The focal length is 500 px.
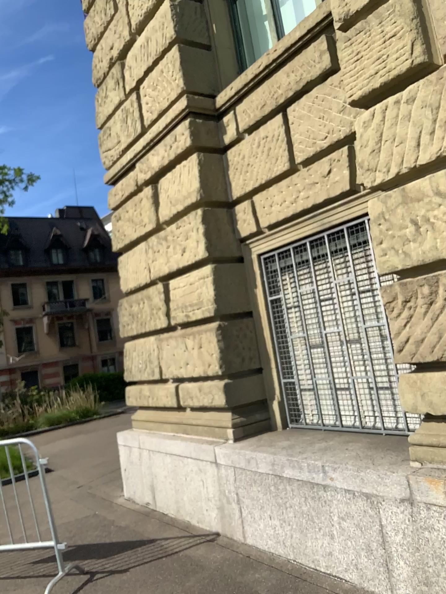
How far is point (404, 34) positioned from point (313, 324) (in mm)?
2187

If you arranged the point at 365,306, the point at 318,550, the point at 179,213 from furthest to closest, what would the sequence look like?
the point at 179,213
the point at 365,306
the point at 318,550

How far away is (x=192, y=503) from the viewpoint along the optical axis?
4184 millimetres

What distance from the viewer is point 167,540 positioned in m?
4.07

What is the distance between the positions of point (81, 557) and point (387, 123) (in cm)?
391

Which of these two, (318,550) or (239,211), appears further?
(239,211)

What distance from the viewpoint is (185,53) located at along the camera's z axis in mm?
4578

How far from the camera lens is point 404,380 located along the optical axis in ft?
8.87

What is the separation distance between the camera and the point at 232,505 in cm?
382

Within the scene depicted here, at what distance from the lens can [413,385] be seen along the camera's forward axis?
2.65 meters

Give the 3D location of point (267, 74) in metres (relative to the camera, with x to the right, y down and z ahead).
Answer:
(0.36, -1.72, 3.98)

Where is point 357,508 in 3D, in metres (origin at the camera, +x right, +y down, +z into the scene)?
(0.77, 1.24, 2.85)

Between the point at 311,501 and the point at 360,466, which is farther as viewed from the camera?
the point at 311,501

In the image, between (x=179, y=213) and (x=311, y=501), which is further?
(x=179, y=213)

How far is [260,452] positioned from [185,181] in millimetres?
2425

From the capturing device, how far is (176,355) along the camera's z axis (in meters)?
4.68

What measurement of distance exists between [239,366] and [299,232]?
4.15 feet

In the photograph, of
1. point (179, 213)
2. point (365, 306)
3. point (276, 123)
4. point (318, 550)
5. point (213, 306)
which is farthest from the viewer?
point (179, 213)

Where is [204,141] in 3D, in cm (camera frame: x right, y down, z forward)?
(-16, -132, 444)

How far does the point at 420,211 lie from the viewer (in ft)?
8.44

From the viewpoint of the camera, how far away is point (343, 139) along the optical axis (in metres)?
3.35

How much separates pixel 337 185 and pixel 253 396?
76.0 inches

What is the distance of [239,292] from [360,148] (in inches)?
70.8
